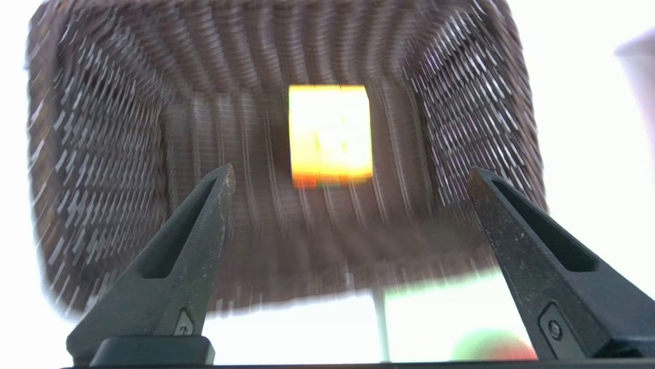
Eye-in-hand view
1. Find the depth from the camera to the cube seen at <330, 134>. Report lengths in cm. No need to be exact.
24 centimeters.
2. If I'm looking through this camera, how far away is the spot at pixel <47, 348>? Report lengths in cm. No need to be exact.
27 centimeters.
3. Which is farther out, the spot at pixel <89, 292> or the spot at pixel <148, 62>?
The spot at pixel <148, 62>.
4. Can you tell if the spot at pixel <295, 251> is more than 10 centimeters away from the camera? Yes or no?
Yes.
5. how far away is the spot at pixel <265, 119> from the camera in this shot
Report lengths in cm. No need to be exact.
30 centimeters.
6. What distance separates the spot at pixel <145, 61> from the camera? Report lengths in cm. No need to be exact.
26 centimeters.
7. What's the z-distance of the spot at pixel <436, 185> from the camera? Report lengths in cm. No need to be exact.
30 centimeters.
